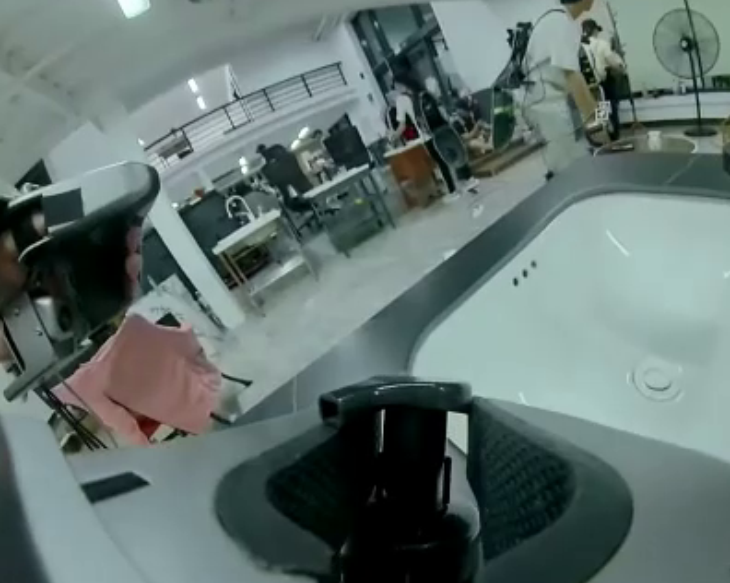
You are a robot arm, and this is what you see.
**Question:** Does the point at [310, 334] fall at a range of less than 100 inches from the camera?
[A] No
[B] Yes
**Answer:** B

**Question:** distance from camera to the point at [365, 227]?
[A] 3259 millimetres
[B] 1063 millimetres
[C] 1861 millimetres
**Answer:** A

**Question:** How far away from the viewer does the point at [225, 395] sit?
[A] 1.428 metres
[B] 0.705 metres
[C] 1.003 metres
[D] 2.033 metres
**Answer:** D

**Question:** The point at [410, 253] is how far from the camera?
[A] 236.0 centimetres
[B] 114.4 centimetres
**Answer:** A

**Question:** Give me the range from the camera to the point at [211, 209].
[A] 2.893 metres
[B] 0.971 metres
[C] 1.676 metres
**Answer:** A

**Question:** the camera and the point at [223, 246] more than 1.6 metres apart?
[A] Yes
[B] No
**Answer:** A

